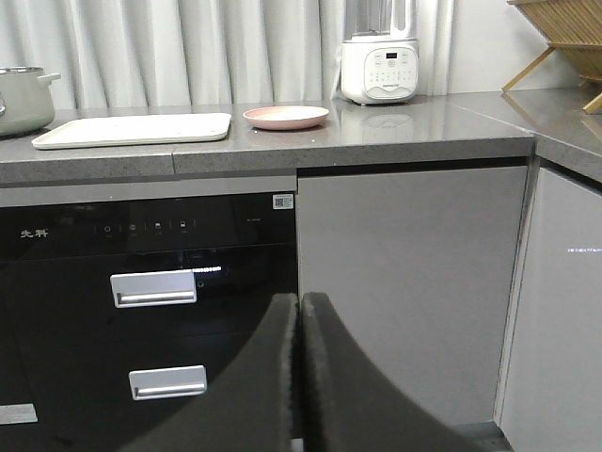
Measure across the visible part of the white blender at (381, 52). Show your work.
Physical size ≈ 20.5 cm
Endpoints: (342, 52), (417, 52)
Apparent size = 417 - 342 = 75 px
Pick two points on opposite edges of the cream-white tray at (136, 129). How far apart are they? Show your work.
Physical size ≈ 38.5 cm
Endpoints: (42, 135), (229, 125)
Apparent size = √((229 - 42)² + (135 - 125)²) = 187 px
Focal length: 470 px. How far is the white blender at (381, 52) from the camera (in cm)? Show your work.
Depth = focal length × physical size / apparent size = 470 × 20.5 / 75 = 128.5 cm
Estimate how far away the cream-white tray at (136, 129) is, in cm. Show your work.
Depth = focal length × physical size / apparent size = 470 × 38.5 / 187 = 96.8 cm
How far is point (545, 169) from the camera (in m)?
0.890
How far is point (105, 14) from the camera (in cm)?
136.2
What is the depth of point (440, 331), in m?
1.058
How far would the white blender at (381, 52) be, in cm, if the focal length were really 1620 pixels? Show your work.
Depth = focal length × physical size / apparent size = 1620 × 20.5 / 75 = 442.8 cm
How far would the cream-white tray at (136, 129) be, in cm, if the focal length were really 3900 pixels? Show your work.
Depth = focal length × physical size / apparent size = 3900 × 38.5 / 187 = 802.9 cm
